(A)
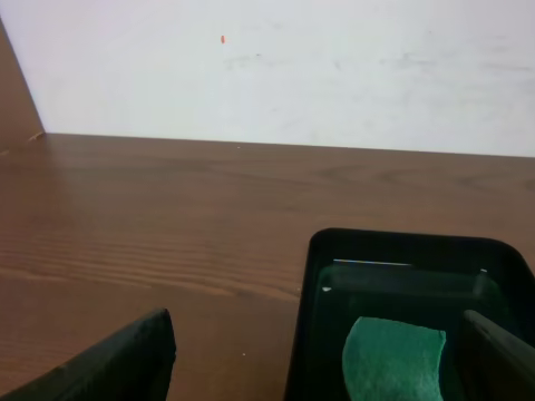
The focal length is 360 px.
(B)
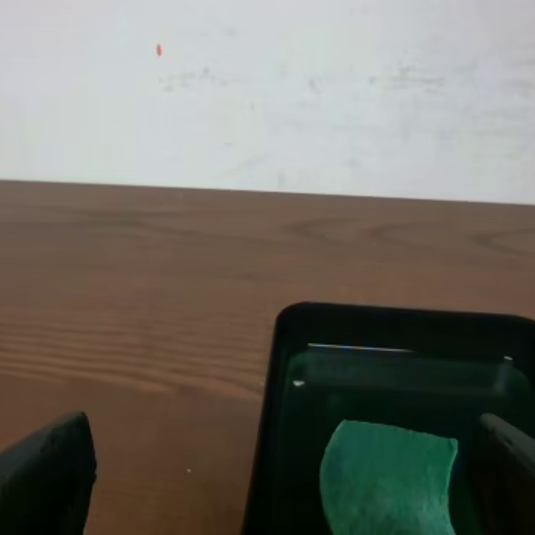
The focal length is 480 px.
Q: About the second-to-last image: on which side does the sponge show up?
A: Right
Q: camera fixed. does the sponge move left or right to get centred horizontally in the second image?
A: Left
